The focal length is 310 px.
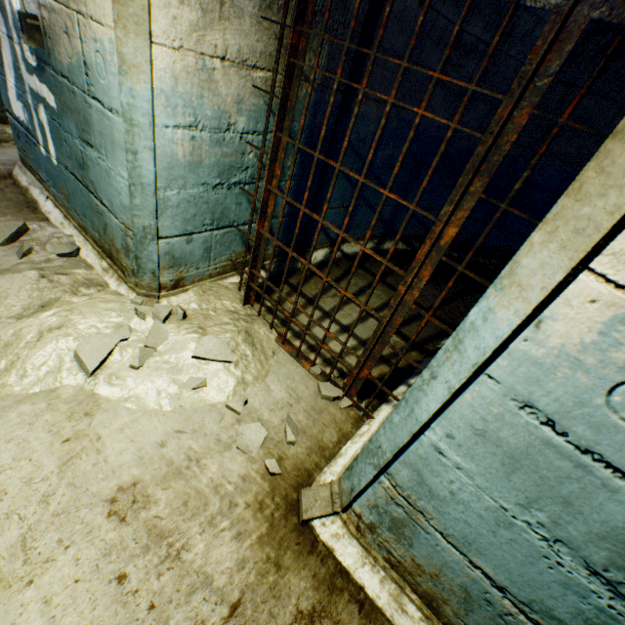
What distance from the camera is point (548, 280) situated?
67cm

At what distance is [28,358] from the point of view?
1.73 m

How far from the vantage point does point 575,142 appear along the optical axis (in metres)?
3.78

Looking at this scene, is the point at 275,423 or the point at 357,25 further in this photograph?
the point at 357,25

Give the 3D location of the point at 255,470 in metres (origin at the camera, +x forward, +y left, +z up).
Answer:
(1.70, 0.31, -0.86)

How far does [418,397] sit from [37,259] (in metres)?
2.86

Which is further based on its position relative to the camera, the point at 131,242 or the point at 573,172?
the point at 573,172

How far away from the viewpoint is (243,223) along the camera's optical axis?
8.00 ft

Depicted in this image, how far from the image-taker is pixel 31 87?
7.20ft

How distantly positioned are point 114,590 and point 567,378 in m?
1.72

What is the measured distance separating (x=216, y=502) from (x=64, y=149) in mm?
2520

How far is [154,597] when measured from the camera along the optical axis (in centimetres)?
124

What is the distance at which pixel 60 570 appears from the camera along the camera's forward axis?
4.01 ft

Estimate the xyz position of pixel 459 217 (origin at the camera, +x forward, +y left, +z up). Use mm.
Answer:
(1330, -626, 405)

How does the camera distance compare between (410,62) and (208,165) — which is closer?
(208,165)

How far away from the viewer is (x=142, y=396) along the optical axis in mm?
1812

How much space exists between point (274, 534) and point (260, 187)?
2184 millimetres

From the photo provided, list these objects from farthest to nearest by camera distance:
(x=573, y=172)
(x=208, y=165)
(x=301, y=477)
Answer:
(x=573, y=172), (x=208, y=165), (x=301, y=477)

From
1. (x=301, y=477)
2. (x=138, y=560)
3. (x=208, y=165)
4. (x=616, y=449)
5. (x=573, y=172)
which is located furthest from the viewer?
(x=573, y=172)

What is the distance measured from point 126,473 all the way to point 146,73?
1886 mm

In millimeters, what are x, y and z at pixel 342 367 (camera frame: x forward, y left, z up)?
(2357, -225, -416)

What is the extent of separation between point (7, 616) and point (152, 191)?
1.89 m

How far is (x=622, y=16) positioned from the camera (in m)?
0.88
